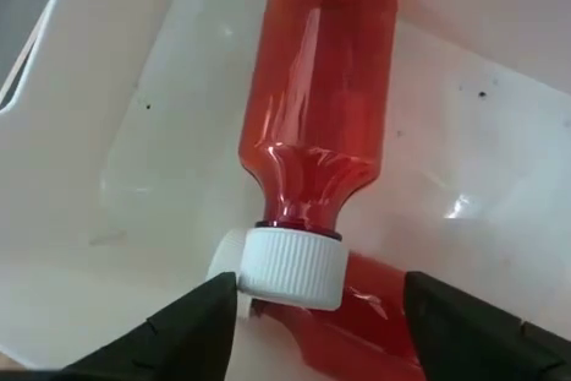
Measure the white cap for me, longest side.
0.029 meters
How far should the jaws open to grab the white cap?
0.020 meters
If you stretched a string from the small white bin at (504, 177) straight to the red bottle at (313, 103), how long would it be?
0.080 meters
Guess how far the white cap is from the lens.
0.105 meters
